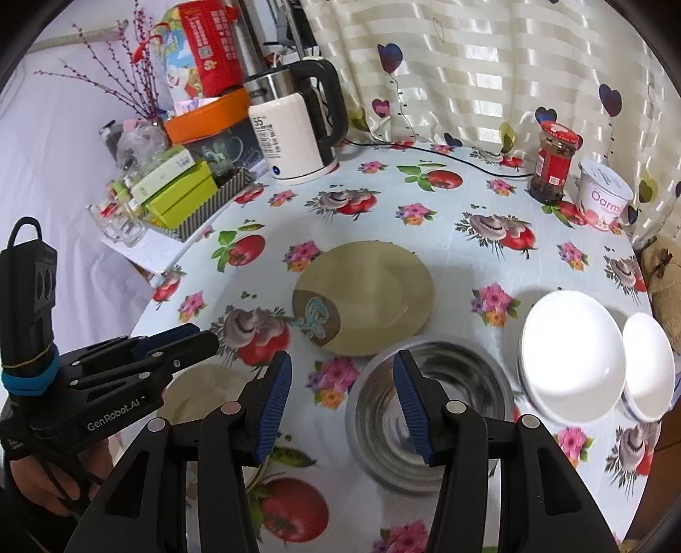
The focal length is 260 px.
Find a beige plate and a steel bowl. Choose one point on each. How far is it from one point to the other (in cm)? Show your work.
Beige plate: at (365, 296), depth ≈ 27.9 cm
Steel bowl: at (469, 375), depth ≈ 18.5 cm
Difference across the image ≈ 9.9 cm
Depth difference = 27.9 - 18.5 = 9.4 cm
Distance = √(difference across the image² + depth difference²) = √(9.9² + 9.4²) = 13.7 cm
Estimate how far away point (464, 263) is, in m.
0.286
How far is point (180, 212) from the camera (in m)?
0.464
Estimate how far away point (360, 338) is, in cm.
24.4
